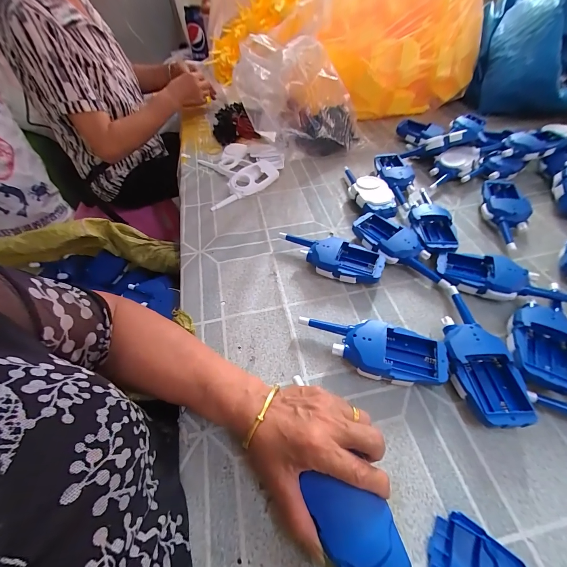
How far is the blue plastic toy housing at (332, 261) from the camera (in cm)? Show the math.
Edges: (279, 236), (382, 273)
True size: about 16.9 cm
Apparent size = sqrt((382 - 279)^2 + (273 - 236)^2) = 109 px
Focal length: about 270 px
Depth = focal length * true size / apparent size = 270 * 16.9 / 109 = 41.9 cm
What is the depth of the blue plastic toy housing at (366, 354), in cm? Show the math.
Edges: (299, 322), (448, 368)
True size: about 18.2 cm
Apparent size = sqrt((448 - 299)^2 + (368 - 322)^2) = 156 px
Depth = focal length * true size / apparent size = 270 * 18.2 / 156 = 31.5 cm
